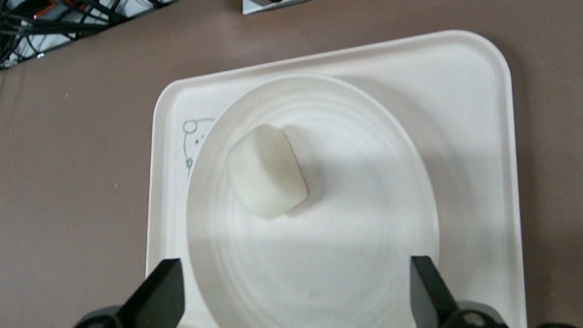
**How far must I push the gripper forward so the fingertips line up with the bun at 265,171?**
9.8 centimetres

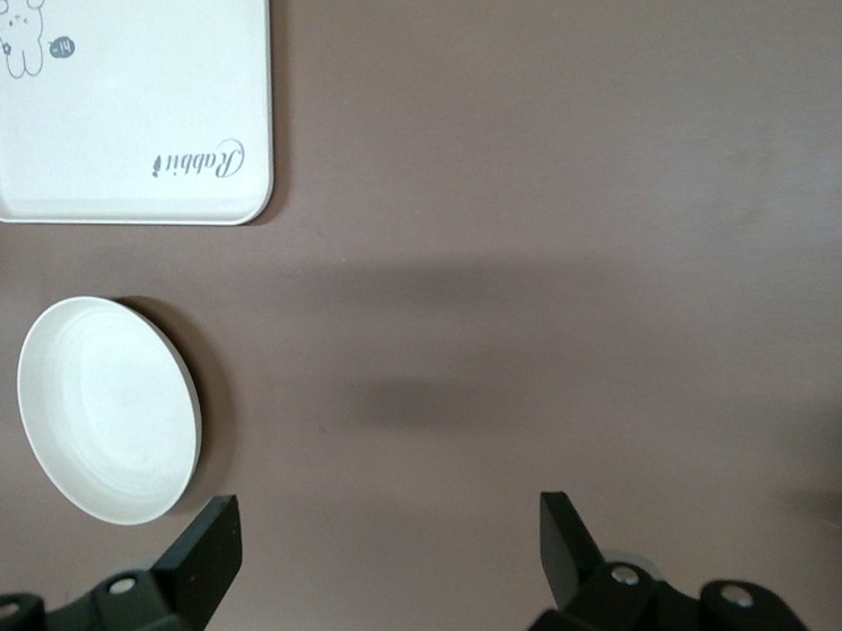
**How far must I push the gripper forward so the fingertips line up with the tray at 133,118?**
24.6 centimetres

